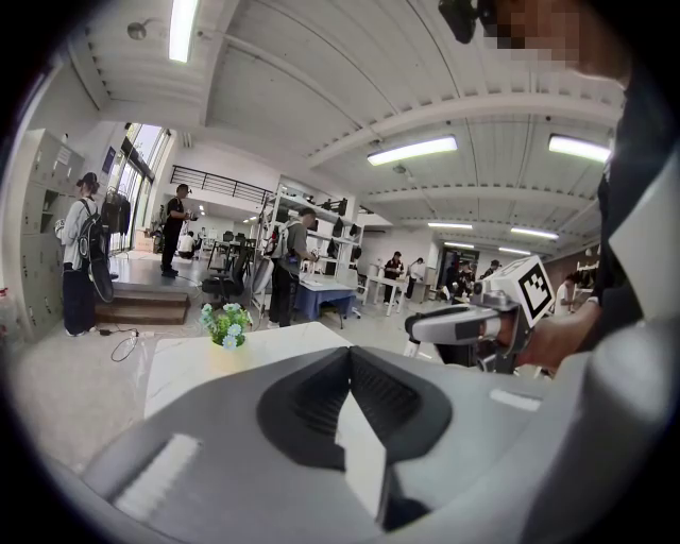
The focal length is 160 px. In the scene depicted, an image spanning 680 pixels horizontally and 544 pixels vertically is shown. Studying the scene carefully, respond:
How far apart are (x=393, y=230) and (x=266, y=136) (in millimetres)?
4500

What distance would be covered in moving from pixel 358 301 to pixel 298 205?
2.845m

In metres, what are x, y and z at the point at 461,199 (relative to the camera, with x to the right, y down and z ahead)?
(2.722, -1.624, 2.970)

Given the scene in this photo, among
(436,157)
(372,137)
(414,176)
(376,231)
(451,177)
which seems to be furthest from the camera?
(376,231)

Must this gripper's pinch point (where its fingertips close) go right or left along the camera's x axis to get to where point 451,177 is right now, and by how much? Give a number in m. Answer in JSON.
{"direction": "right", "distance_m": 1.996}

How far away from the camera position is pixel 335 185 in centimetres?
341.4

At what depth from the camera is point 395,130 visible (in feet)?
5.069

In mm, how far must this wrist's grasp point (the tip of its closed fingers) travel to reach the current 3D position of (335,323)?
2664

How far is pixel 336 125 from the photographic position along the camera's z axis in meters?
1.802

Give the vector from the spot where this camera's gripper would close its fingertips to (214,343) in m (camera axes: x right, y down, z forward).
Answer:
(-0.362, 0.150, 0.242)

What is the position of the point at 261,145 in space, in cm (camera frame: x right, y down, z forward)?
(-136.2, -214.0, 214.6)

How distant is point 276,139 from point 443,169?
291.2 centimetres

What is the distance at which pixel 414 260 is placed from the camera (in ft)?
16.363

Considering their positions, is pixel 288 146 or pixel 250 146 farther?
pixel 288 146

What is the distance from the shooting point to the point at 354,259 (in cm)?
397.2

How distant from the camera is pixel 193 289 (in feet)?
6.799

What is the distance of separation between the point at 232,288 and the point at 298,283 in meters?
1.039

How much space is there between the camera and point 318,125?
1837 millimetres

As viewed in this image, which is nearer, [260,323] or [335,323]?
[260,323]

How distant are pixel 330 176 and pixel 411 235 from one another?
326.9cm

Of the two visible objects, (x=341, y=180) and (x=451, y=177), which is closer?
(x=451, y=177)

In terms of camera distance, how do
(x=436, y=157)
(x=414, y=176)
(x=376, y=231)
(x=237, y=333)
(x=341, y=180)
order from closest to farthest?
(x=237, y=333) < (x=436, y=157) < (x=414, y=176) < (x=341, y=180) < (x=376, y=231)

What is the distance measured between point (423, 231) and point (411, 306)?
250.5 centimetres

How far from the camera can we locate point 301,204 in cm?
246.2

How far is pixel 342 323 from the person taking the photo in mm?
2680

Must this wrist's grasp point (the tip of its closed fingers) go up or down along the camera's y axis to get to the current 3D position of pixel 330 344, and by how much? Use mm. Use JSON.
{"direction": "down", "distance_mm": 261}

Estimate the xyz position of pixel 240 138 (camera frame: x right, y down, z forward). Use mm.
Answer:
(-1635, -2133, 1888)
